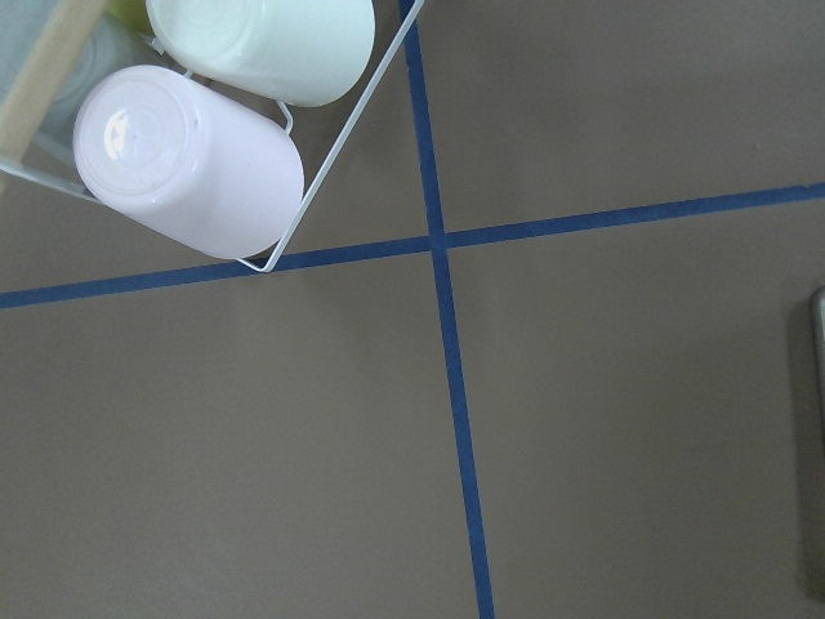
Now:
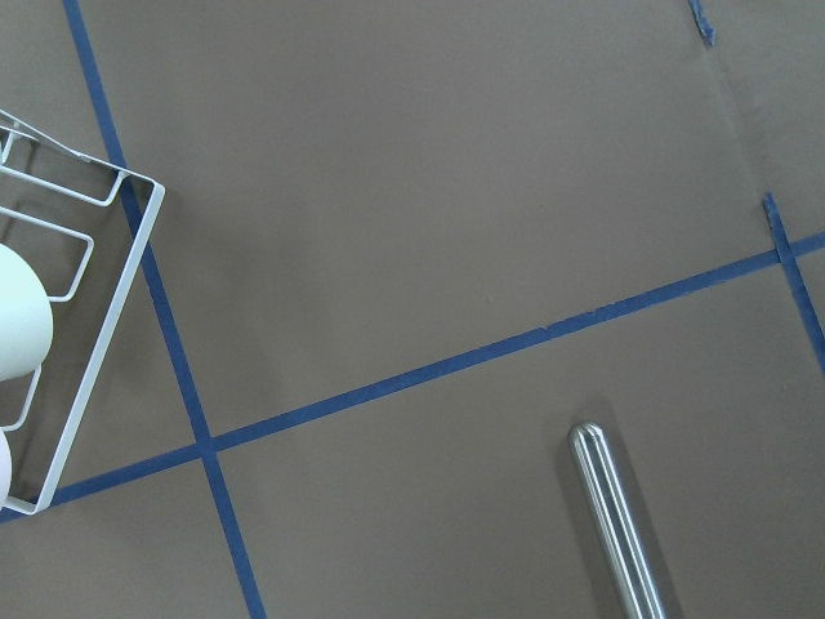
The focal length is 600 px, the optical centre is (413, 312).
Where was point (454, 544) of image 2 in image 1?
[668, 384]
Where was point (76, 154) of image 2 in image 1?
out of view
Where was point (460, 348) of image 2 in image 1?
[715, 191]
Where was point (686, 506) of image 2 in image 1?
out of view
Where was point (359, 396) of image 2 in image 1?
[601, 219]
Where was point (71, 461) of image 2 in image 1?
[301, 230]
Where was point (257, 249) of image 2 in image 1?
[526, 49]
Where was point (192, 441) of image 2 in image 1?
[425, 233]
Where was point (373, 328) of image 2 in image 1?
[629, 153]
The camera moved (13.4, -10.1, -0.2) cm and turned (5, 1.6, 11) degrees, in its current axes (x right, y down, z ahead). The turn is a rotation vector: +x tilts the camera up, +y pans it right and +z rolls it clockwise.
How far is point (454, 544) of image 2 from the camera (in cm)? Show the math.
Same point in image 1: (668, 384)
Lens distortion: small
Without the rotation = (668, 384) rotated by (-5, -1.6, -11) degrees = (665, 388)
Disparity in x = 665 - 454 = 211 px
Pixels from centre = 665 - 413 = 252 px
Depth = (focal length * move right - pixels from centre * move ahead) / disparity = (600 * 13.4 - 252 * (-0.2)) / 211 = (8040 - (-50.4)) / 211 = 8090.4 / 211 = 38.3 cm
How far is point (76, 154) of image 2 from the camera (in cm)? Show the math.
Same point in image 1: out of view, so can't triangulate
Estimated depth ≈ 38.4 cm
